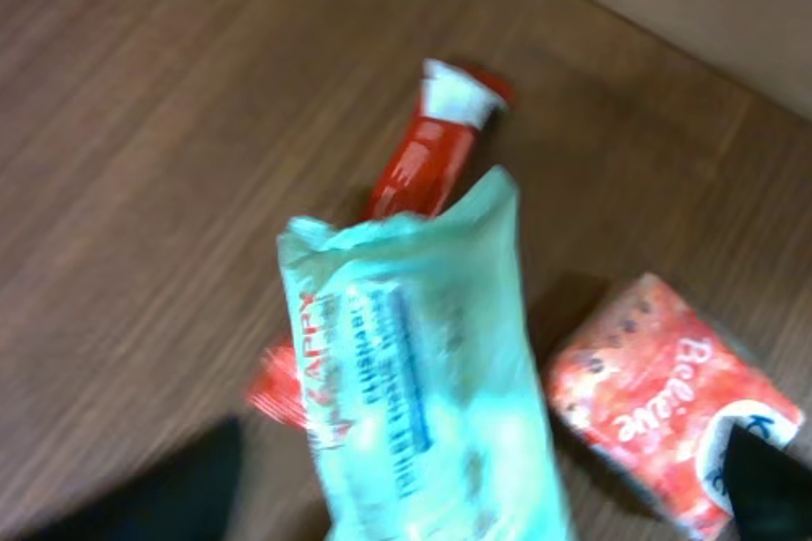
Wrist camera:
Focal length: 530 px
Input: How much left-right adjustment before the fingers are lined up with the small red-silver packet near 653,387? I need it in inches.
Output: It's 2.0 inches to the right.
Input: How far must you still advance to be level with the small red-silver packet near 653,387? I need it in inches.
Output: The small red-silver packet near 653,387 is 2.0 inches ahead.
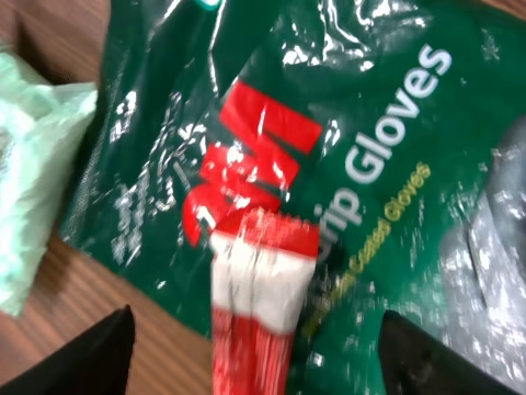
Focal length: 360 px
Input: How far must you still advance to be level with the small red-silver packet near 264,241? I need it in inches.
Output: The small red-silver packet near 264,241 is 0.6 inches ahead.
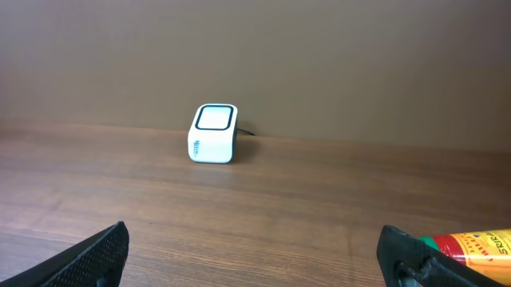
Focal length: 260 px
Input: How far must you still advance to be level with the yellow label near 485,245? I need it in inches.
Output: The yellow label near 485,245 is 5.0 inches ahead.
